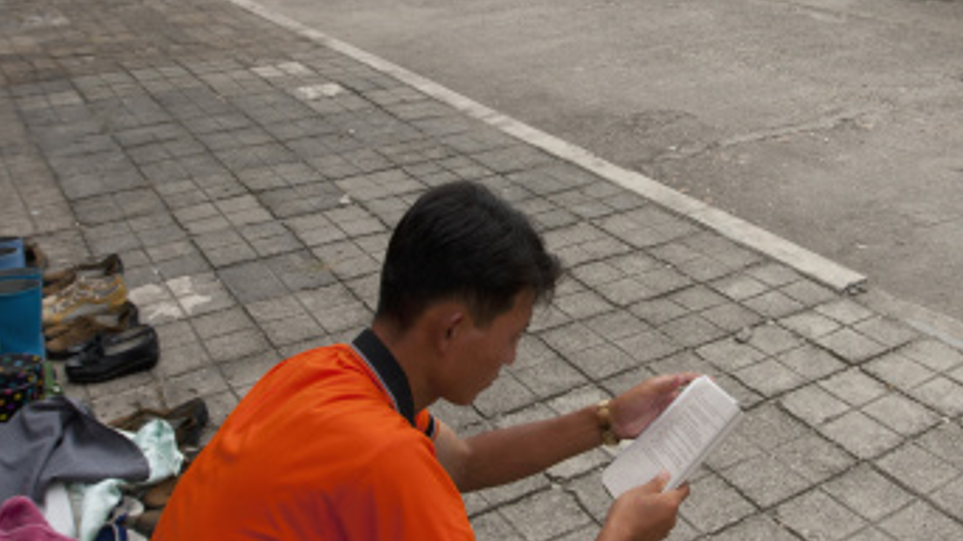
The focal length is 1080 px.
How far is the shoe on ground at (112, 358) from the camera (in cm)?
377.3
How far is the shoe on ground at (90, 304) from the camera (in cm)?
411.5
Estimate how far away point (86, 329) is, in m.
3.93
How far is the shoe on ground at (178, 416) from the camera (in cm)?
339.8
